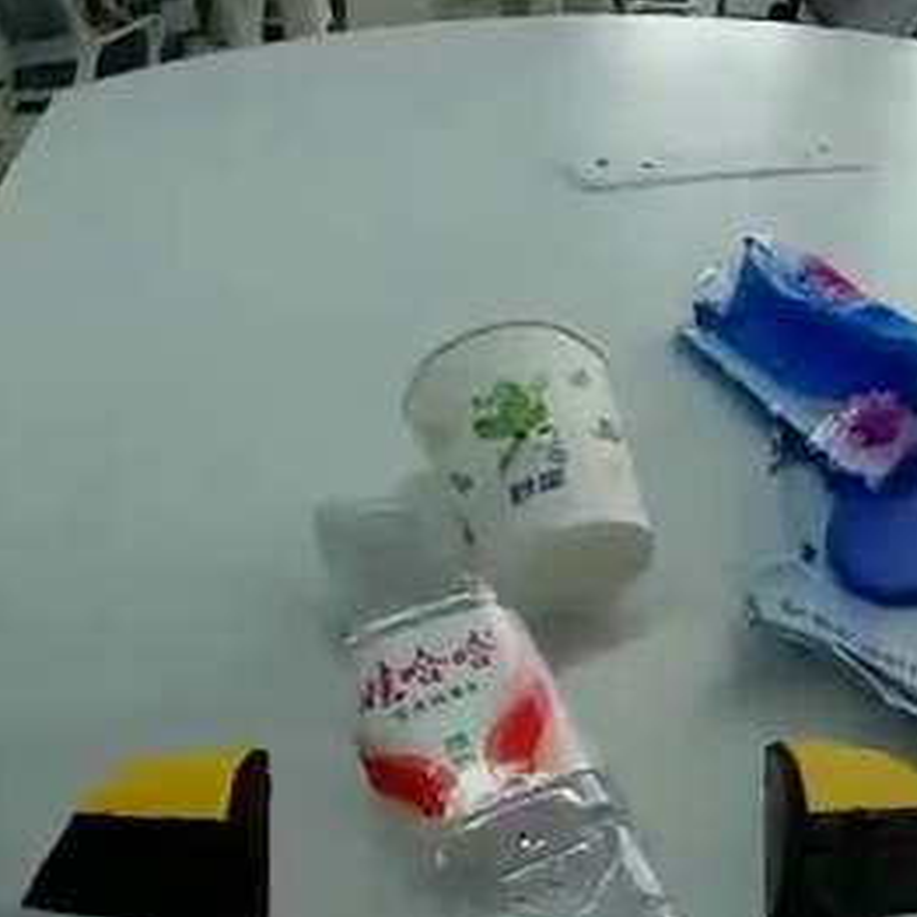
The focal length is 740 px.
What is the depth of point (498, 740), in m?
0.147
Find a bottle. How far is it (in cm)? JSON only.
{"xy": [540, 848], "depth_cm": 13.3}
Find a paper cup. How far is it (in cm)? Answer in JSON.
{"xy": [509, 404], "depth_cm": 22.4}
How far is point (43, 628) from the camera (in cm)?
21.7
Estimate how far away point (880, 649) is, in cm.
20.8
